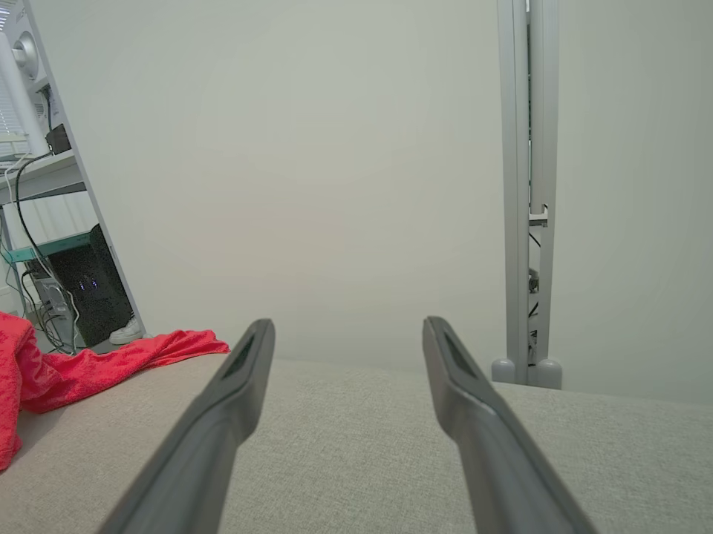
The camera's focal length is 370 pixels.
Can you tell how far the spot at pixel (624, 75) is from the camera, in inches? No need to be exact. In camera coordinates, the spot at pixel (624, 75) has a depth of 17 in.
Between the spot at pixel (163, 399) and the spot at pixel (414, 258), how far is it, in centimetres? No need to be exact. The spot at pixel (163, 399) lies at a distance from the spot at pixel (414, 258) of about 42 cm.
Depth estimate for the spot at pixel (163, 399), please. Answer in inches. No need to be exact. Along the camera's viewing axis, the spot at pixel (163, 399) is 17 in out.
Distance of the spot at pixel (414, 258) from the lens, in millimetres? The camera is separated from the spot at pixel (414, 258) by 625 mm.
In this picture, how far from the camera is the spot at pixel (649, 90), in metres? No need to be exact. Looking through the camera, the spot at pixel (649, 90) is about 0.44 m away.
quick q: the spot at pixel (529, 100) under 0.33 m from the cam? no
